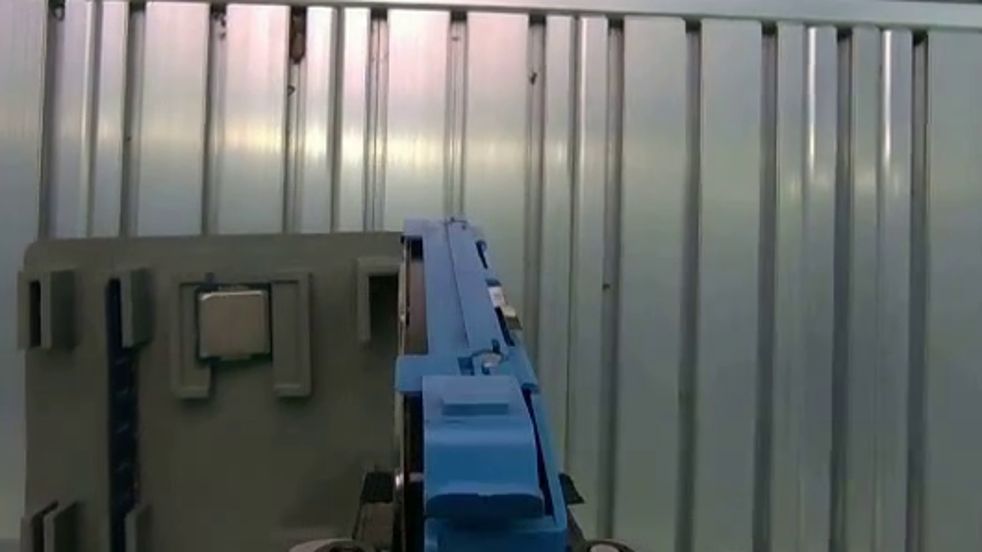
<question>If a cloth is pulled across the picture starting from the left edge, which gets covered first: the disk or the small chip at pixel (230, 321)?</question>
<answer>The small chip</answer>
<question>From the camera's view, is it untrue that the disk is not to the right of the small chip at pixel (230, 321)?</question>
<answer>Yes</answer>
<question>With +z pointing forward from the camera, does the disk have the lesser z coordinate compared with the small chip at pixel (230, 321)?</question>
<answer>Yes</answer>
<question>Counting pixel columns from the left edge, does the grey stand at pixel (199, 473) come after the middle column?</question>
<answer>No</answer>
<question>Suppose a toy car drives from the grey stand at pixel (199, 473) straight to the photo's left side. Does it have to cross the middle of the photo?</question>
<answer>No</answer>
